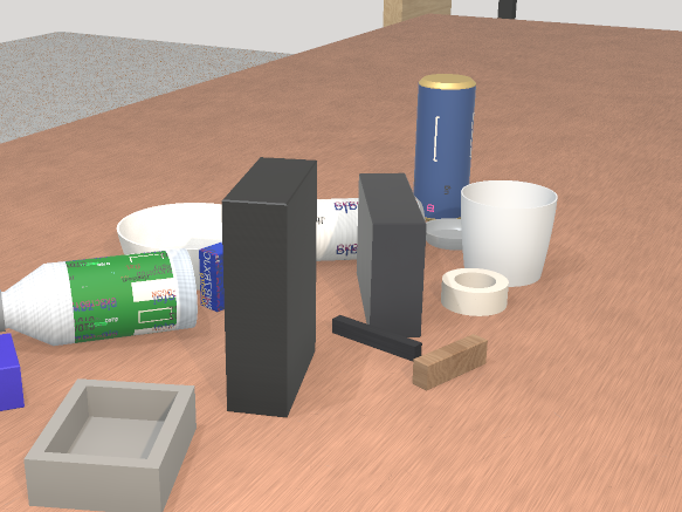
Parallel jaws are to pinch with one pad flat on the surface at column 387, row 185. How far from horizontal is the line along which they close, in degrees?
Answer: 90 deg
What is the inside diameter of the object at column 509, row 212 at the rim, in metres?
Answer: 0.075 m
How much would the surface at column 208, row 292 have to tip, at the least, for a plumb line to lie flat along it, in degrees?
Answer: 0 deg
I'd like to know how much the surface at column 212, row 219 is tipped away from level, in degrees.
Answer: 76 deg
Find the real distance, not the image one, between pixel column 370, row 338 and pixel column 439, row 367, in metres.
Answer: 0.072 m
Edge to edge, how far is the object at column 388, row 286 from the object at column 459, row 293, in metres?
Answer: 0.024 m
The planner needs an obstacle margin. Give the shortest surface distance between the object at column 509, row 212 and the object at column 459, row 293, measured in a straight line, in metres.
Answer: 0.013 m
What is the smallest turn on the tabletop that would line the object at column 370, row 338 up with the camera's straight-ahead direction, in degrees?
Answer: 53 deg
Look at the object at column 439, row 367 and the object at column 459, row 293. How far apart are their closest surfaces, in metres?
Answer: 0.072 m
